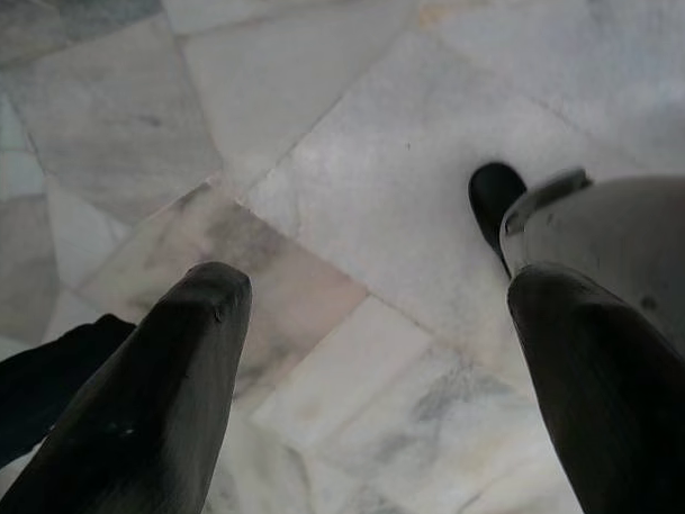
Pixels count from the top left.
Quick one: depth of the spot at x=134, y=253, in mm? 735 millimeters
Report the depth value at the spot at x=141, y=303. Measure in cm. 75.6 centimeters
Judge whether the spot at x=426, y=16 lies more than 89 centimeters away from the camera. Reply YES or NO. NO
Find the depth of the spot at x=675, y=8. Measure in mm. 504 millimeters
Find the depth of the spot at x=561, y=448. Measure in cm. 8.0 centimeters
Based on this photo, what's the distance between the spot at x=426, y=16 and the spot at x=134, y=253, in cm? 55.5 centimeters
